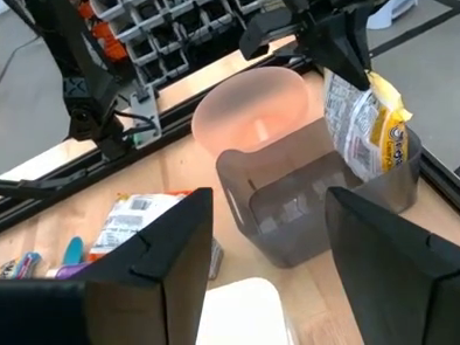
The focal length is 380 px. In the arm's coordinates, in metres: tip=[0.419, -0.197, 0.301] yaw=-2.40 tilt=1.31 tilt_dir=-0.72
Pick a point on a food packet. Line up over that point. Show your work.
Food packet: pixel (368, 116)
Going straight down, the gripper lands: below the picture
Offset right in the picture ≈ 0.065 m
Offset up in the picture ≈ 0.221 m
Picture right, in the arm's axes = (cos(yaw), sin(yaw)) = (cos(-2.40), sin(-2.40)) = (-0.737, -0.675)
Picture up, in the arm's axes = (-sin(yaw), cos(yaw)) = (0.675, -0.737)
Move = offset right * picture right + offset up * picture up = 0.065 * (-0.737, -0.675) + 0.221 * (0.675, -0.737) = (0.101, -0.207) m
Goal = tip + move = (0.419, -0.197) + (0.101, -0.207) = (0.520, -0.404) m
Distance to move = sqrt(0.101^2 + (-0.207)^2) = 0.230 m
Lined up already (within 0.02 m)? 0.230 >= 0.02, so no
